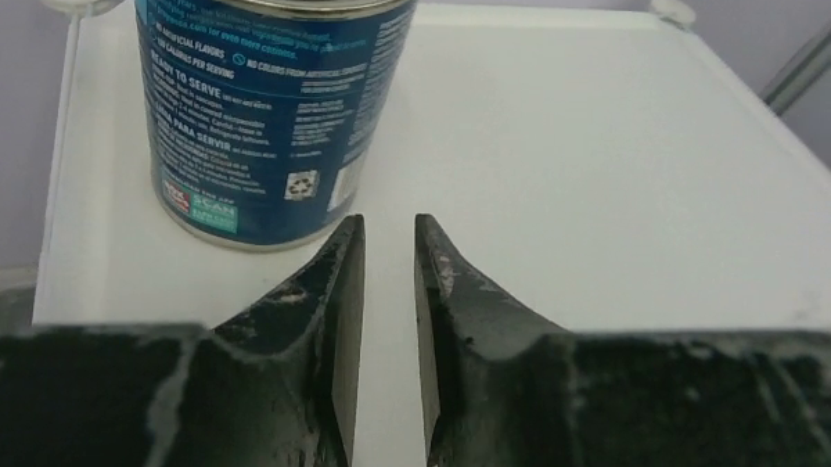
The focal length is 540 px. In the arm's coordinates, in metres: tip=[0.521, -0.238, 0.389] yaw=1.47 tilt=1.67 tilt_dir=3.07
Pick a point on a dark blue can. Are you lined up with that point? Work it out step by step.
Dark blue can: pixel (274, 53)
Where the gripper would land if lowered vertically: (351, 329)
Offset right in the image ≈ -0.036 m
Offset up in the image ≈ 0.022 m
Image right, in the arm's axes = (cos(yaw), sin(yaw)) = (cos(1.47), sin(1.47)) = (0.101, 0.995)
Image up, in the arm's axes = (-sin(yaw), cos(yaw)) = (-0.995, 0.101)
Move = offset right · image right + offset up · image up = -0.036 · (0.101, 0.995) + 0.022 · (-0.995, 0.101) = (-0.026, -0.034) m
Target = tip + move = (0.521, -0.238) + (-0.026, -0.034) = (0.495, -0.272) m
Distance to move = √((-0.026)² + (-0.034)²) = 0.043 m
Lined up (within 0.02 m)? 0.043 ≥ 0.02, so no
